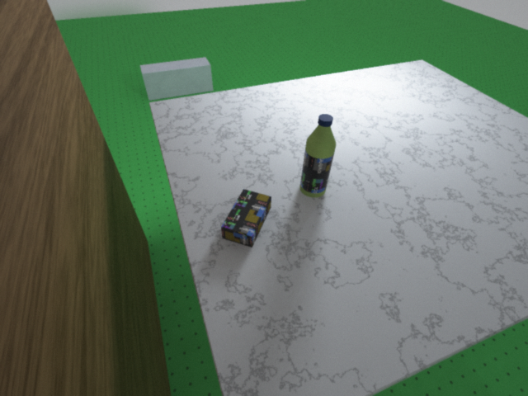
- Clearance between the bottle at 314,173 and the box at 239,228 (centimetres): 9 cm
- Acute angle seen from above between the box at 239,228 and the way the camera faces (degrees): 19 deg
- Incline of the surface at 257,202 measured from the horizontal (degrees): 0 deg
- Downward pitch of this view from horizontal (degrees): 46 deg
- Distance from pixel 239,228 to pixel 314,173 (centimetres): 21 cm
